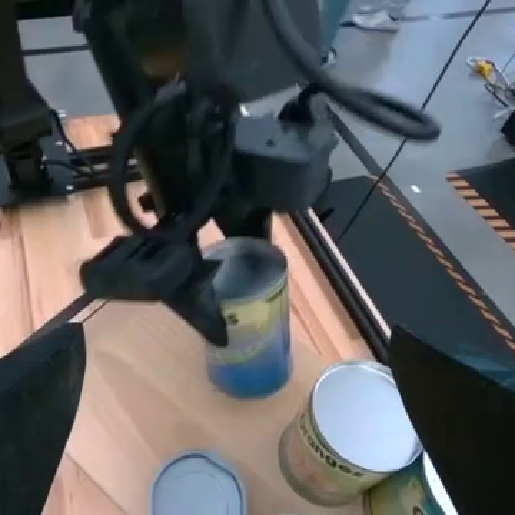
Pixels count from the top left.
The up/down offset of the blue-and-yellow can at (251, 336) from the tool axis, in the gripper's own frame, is 0.101 meters down.
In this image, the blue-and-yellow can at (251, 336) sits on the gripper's right.
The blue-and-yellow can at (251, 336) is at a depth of 0.309 meters.
